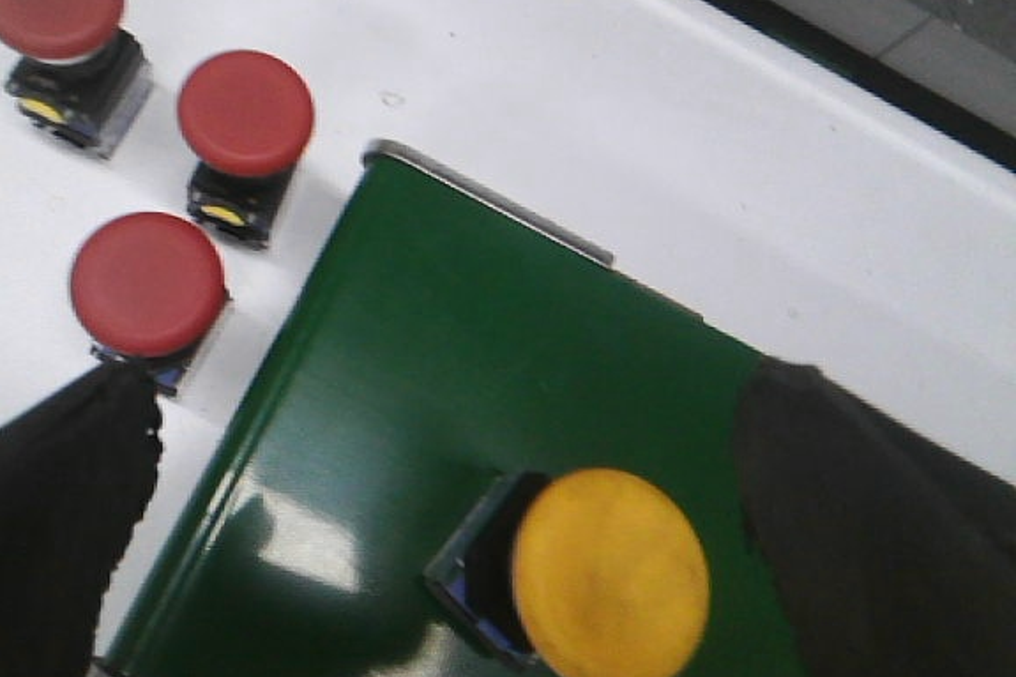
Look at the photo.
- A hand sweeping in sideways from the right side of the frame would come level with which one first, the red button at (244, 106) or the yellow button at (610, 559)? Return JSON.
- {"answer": "the yellow button"}
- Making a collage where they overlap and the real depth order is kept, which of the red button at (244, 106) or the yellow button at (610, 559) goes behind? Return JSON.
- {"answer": "the red button"}
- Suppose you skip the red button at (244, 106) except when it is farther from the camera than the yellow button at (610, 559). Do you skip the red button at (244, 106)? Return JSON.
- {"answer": "no"}
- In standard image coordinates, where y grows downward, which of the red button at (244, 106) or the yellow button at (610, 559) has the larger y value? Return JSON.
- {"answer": "the yellow button"}
